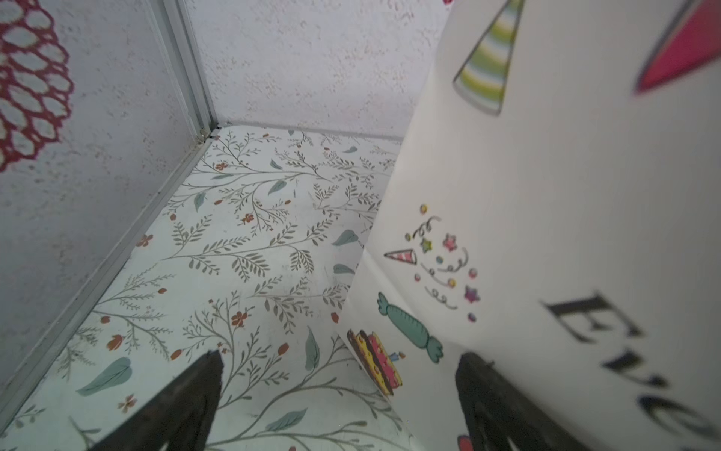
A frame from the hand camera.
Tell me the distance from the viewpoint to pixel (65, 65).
Close to 25.1 cm.
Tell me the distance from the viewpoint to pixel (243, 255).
Close to 26.2 cm.
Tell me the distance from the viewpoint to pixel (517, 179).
Close to 7.2 cm.
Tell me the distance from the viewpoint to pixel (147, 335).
Close to 20.9 cm.
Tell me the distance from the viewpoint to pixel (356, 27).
Close to 35.0 cm.
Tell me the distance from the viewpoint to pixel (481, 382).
Close to 8.1 cm.
